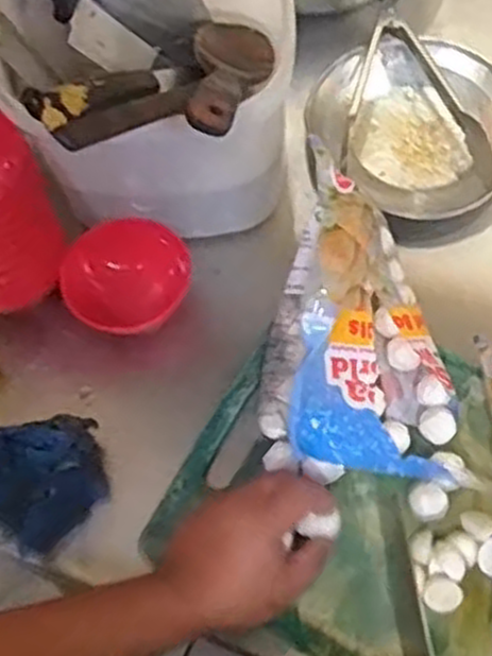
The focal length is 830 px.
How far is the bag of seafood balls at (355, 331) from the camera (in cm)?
62.6
